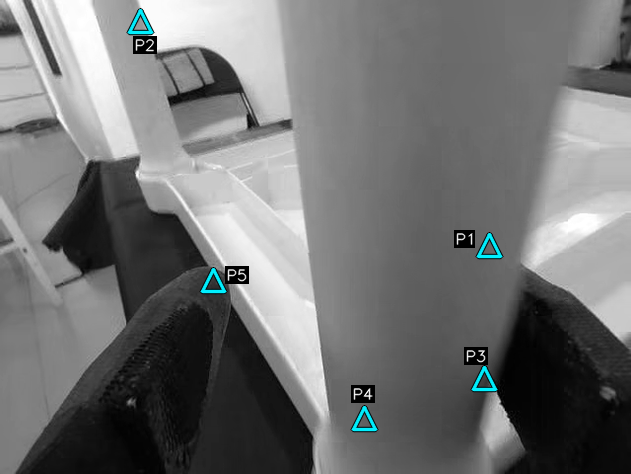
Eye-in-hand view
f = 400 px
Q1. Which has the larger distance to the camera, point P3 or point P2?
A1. Point P2

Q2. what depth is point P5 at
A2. 0.091 meters

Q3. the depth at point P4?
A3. 0.077 meters

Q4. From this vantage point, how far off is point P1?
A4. 0.057 meters

